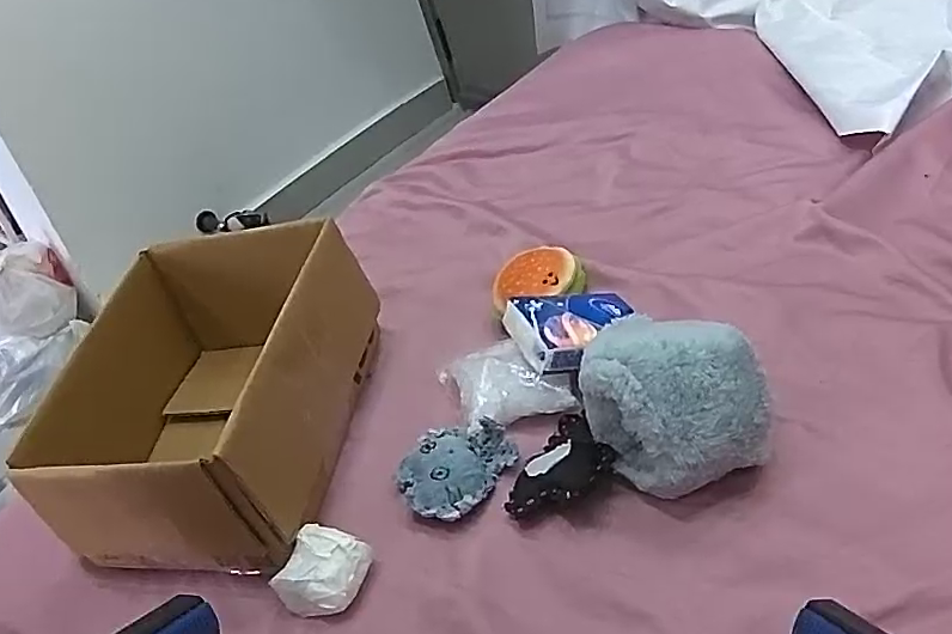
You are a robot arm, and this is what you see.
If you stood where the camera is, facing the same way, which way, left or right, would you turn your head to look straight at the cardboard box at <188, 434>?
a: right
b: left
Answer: b
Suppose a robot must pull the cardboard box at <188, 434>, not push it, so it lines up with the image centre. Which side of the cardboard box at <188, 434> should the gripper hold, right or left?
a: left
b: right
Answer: b
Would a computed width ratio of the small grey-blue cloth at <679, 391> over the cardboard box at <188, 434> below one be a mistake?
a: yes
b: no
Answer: b
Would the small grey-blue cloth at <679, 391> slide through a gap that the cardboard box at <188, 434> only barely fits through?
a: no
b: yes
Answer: b
